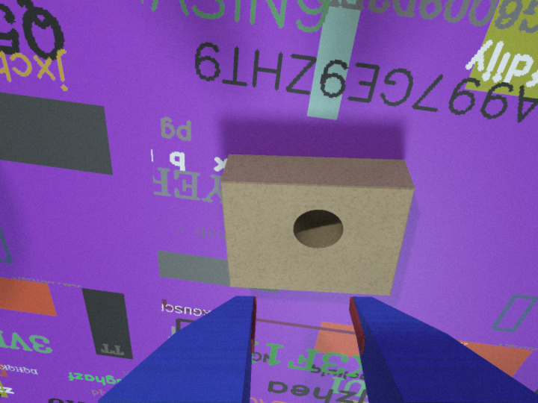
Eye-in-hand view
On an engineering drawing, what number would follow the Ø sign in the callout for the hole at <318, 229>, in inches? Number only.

0.8

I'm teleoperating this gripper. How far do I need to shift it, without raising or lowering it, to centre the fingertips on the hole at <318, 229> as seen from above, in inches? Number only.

0.2

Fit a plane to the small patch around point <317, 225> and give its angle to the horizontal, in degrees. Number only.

88

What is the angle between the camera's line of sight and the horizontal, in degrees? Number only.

54

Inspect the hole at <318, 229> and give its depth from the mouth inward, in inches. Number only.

0.7

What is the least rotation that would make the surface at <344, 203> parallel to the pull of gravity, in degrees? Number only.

90

